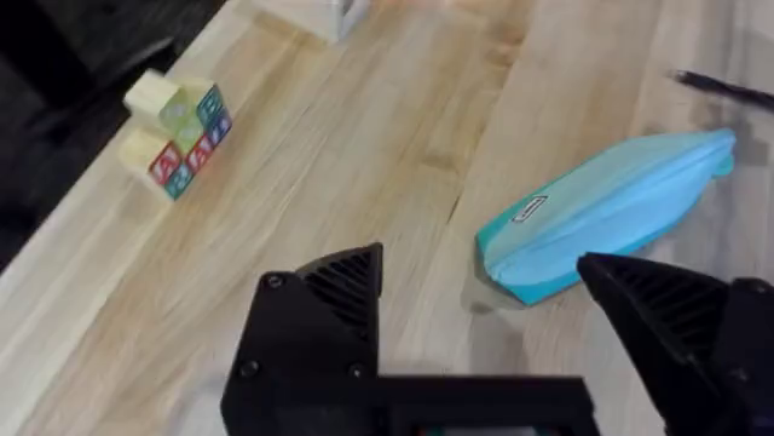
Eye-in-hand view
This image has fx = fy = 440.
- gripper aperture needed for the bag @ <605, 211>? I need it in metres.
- 0.09 metres wide.
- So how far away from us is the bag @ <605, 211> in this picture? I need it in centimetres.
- The camera is 31 centimetres from the bag @ <605, 211>.
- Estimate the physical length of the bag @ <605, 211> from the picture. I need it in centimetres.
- I make the bag @ <605, 211> about 22 centimetres.
